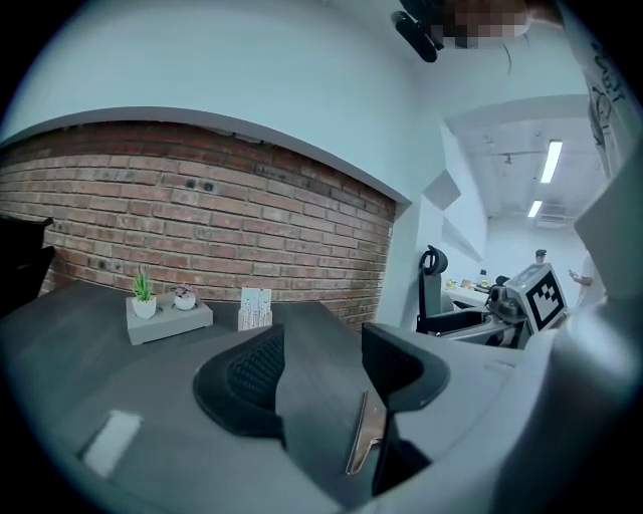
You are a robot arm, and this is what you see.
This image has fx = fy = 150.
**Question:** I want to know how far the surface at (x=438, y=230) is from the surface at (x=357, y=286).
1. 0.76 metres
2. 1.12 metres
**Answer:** 1

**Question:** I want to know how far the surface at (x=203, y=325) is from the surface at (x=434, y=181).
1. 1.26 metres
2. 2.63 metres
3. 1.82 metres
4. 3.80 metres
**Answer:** 1

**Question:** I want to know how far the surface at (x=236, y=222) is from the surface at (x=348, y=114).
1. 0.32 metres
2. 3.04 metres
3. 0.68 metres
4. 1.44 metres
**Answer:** 3

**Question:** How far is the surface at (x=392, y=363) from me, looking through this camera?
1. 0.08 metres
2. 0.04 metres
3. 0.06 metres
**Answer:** 3

